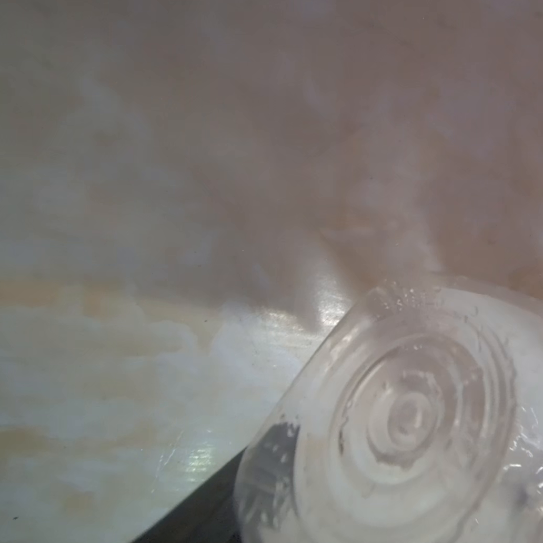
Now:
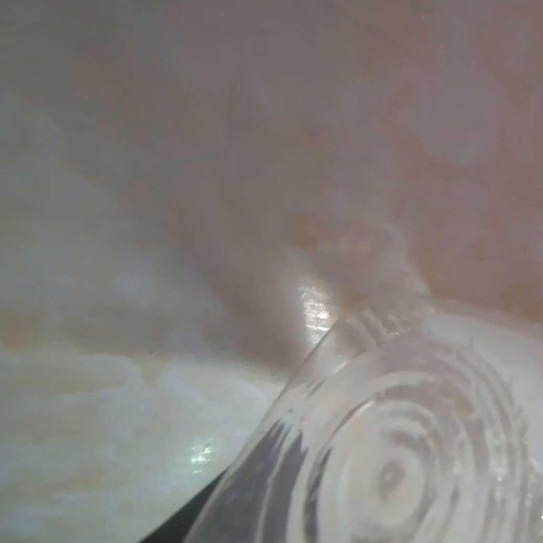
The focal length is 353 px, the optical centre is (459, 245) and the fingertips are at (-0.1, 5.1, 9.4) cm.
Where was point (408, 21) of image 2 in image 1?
[433, 36]
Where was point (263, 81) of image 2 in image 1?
[311, 85]
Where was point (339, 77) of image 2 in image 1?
[374, 82]
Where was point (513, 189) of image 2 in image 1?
[520, 180]
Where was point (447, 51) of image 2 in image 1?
[465, 61]
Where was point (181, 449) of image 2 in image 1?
[225, 412]
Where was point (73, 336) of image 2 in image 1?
[141, 304]
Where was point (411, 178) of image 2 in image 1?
[432, 169]
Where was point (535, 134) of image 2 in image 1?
[539, 133]
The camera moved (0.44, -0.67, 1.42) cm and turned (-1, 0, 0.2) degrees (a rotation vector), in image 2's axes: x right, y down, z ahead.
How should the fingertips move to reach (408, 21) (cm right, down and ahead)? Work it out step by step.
Match in image 1: (433, 36)
Lens distortion: small
Without the rotation = (433, 36) rotated by (1, 0, -0.2) degrees = (432, 28)
Disparity in x = 432 - 408 = 24 px
Pixels from centre = 432 - 459 = -27 px
Depth = (focal length · move right - pixels from centre · move ahead) / disparity = (353 · 0.44 - (-27) · 1.42) / 24 = (155.32 - (-38.34)) / 24 = 193.66 / 24 = 8.1 cm
Right of the camera ≈ -1.2 cm
Down from the camera ≈ -4.8 cm
Offset = (right, down, depth) - fingertips = (-1.2, -4.8, 8.1) - (-0.1, 5.1, 9.4) = (-1.1, -9.9, -1.3) cm
Would the fingertips close on that exact spot? no
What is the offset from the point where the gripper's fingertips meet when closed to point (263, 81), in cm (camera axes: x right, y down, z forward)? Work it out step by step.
Match in image 1: (311, 85)
Lens distortion: small
Without the rotation = (311, 85) rotated by (1, 0, -0.2) degrees = (309, 78)
Disparity in x = 309 - 263 = 46 px
Pixels from centre = 309 - 459 = -150 px
Depth = (focal length · move right - pixels from centre · move ahead) / disparity = (353 · 0.44 - (-150) · 1.42) / 46 = (155.32 - (-213)) / 46 = 368.32 / 46 = 8.0 cm
Right of the camera ≈ -4.5 cm
Down from the camera ≈ -3.5 cm
Offset = (right, down, depth) - fingertips = (-4.5, -3.5, 8.0) - (-0.1, 5.1, 9.4) = (-4.4, -8.6, -1.4) cm
Would the fingertips close on that exact spot? no
